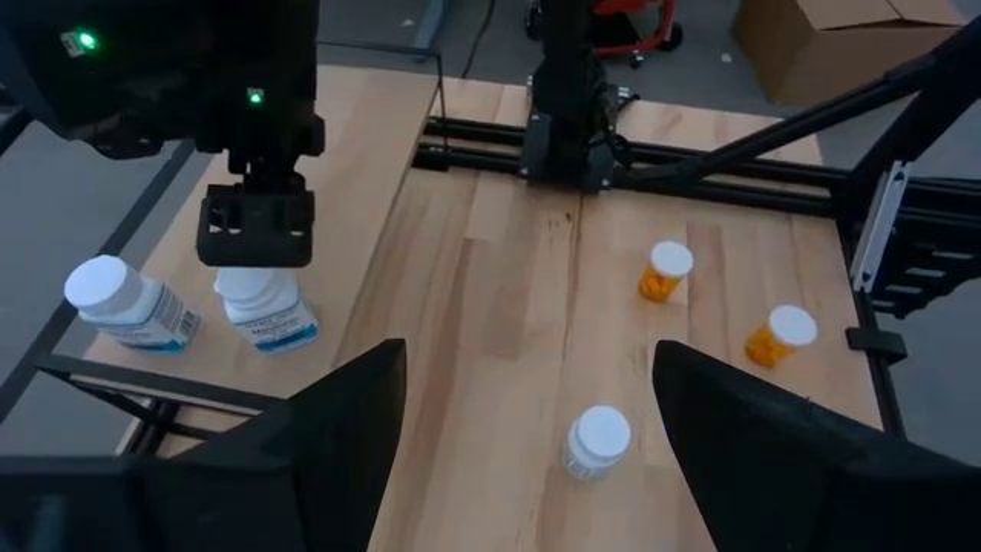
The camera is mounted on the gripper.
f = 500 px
Question: Rotate the picture 90 degrees clockwise. Does the white-capped medicine bottle at (598, 443) end up below or above the white bottle at (124, 301)?
Answer: below

Question: Suppose a half-photo thumbnail must include the white bottle at (124, 301). Which half, right or left, should it show?
Answer: left

